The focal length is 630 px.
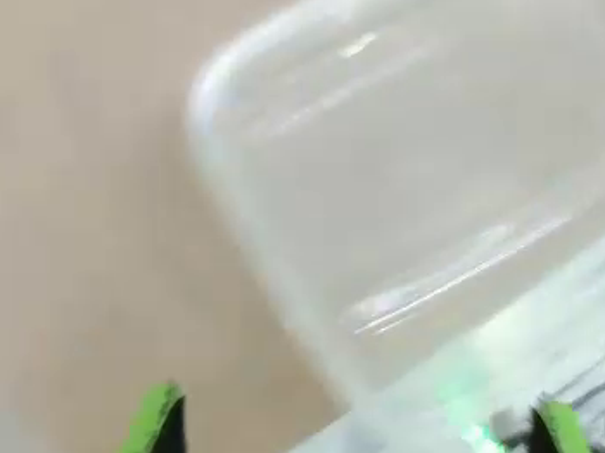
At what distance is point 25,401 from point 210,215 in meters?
0.164

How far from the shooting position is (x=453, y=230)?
14.92 inches

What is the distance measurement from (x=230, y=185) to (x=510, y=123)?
178 millimetres

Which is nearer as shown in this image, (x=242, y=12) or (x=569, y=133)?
(x=242, y=12)

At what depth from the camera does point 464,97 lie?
1.208 ft

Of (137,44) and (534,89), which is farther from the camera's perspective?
(534,89)

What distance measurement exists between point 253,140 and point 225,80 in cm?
3.8

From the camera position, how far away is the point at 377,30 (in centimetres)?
35.4

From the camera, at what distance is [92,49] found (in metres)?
0.327

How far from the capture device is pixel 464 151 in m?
0.373

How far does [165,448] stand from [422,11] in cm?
30.9

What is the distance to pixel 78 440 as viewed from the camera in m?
0.360

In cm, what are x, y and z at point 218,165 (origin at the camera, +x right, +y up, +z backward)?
(-4.7, 3.5, -34.9)

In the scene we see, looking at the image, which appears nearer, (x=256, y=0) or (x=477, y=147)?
(x=256, y=0)

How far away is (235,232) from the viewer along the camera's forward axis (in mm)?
356

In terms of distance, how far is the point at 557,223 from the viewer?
0.392 m

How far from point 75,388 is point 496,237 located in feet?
0.913

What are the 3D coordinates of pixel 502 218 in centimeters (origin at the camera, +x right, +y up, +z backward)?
(12.6, 0.6, -38.4)

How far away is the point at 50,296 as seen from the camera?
1.126 ft

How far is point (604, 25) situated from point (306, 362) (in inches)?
11.84

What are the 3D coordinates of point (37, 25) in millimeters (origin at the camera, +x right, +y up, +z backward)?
(-149, 114, -319)
